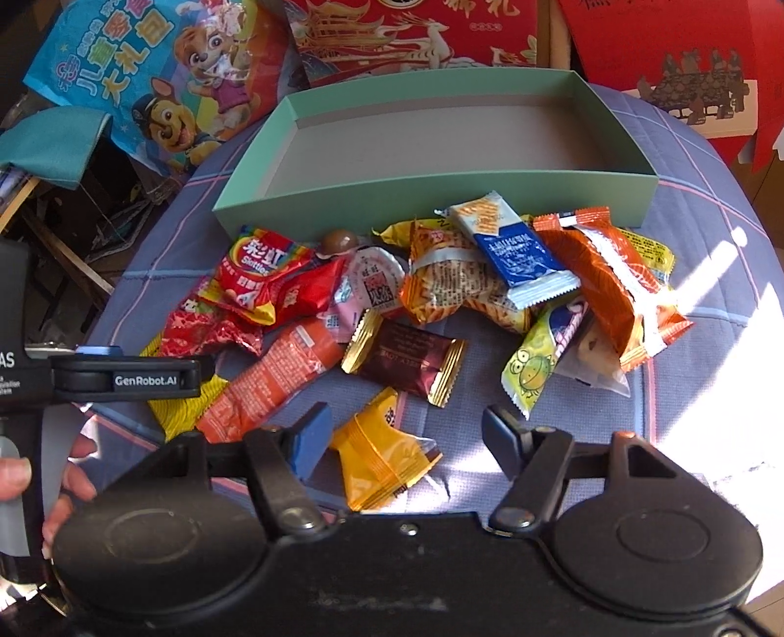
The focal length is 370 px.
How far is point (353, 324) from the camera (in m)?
0.252
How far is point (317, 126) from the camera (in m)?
0.435
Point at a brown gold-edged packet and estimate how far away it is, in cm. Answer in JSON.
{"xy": [406, 360], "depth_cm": 23.0}
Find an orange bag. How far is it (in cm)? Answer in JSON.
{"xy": [612, 288], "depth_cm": 19.3}
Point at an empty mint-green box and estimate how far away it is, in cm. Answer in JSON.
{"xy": [441, 195], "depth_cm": 26.4}
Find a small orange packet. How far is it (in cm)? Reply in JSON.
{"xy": [377, 456], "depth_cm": 19.2}
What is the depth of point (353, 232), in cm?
30.0
